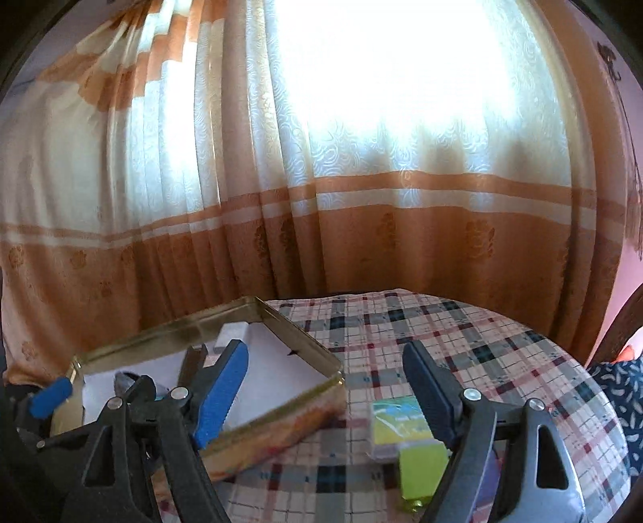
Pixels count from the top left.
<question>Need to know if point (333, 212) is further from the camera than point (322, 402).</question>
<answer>yes</answer>
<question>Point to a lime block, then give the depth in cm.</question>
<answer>(422, 471), 10.6cm</answer>
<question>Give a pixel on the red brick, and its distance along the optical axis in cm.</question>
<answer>I can't answer that: there isn't a red brick in the photo.</answer>
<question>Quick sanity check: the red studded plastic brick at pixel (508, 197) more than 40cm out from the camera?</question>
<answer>I can't see the red studded plastic brick here.</answer>
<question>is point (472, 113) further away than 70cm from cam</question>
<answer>no</answer>
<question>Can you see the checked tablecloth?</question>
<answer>yes</answer>
